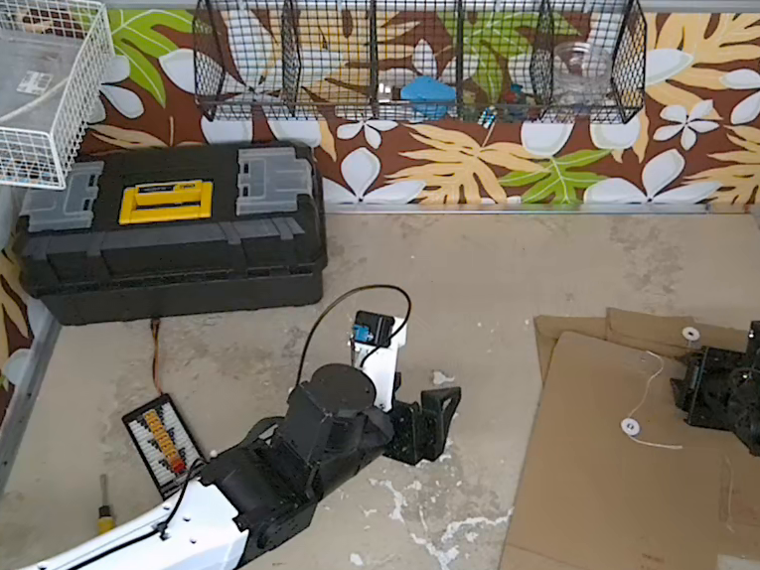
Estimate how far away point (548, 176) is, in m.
1.225
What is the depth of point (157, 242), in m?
0.966
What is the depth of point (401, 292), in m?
0.594
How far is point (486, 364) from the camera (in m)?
1.045
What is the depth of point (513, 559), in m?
0.867
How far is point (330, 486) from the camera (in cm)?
63.3
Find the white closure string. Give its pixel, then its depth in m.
(631, 426), 0.965 m
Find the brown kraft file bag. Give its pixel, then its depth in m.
(618, 508), 0.914 m
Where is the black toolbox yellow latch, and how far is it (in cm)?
(164, 229), 97.7 cm
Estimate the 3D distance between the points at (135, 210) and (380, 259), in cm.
37.7
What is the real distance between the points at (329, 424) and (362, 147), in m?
0.686
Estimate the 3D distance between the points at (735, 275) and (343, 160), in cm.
65.5
